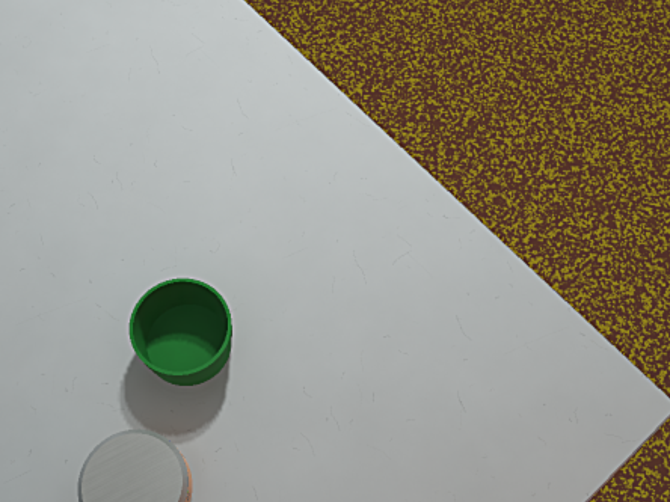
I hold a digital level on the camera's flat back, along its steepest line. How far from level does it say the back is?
roughly 24 degrees
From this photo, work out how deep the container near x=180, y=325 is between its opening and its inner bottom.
roughly 4.6 cm
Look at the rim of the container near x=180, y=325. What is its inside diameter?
roughly 7.7 cm
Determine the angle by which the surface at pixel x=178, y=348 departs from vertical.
roughly 90 degrees
